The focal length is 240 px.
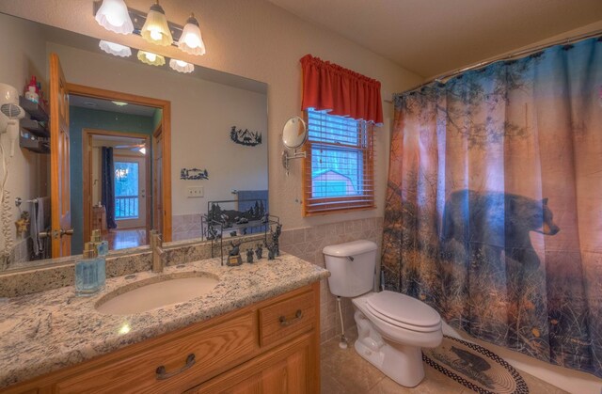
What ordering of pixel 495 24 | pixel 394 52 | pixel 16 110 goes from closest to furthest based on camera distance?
1. pixel 16 110
2. pixel 495 24
3. pixel 394 52

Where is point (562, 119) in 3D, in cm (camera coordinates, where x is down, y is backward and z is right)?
(-44, -137, 149)

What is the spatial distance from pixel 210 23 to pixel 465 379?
2.60m

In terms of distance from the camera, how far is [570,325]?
4.47 feet

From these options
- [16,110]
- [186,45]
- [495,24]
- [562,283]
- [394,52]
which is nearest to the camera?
[16,110]

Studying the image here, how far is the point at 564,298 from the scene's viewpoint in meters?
1.38

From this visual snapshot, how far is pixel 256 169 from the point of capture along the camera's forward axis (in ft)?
4.83

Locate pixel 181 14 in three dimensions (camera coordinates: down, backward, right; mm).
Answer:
(-911, -1200, -598)

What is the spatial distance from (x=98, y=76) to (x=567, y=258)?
8.45 feet

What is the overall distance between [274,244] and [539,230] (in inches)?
62.4

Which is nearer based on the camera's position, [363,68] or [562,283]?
[562,283]

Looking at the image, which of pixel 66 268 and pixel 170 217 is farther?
pixel 170 217

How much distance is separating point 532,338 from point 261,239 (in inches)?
69.3

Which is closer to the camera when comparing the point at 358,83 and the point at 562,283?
the point at 562,283

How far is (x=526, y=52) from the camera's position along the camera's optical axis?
143 centimetres

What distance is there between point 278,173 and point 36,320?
1.18 metres

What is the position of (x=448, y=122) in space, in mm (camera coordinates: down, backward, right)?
(-560, -1813, 1110)

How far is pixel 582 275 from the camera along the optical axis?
1337 mm

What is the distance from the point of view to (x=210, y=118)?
1349mm

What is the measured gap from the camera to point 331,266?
5.74 ft

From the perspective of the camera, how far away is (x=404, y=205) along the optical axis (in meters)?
2.06

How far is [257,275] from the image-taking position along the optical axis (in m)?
1.02

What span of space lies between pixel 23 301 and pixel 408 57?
2810 mm
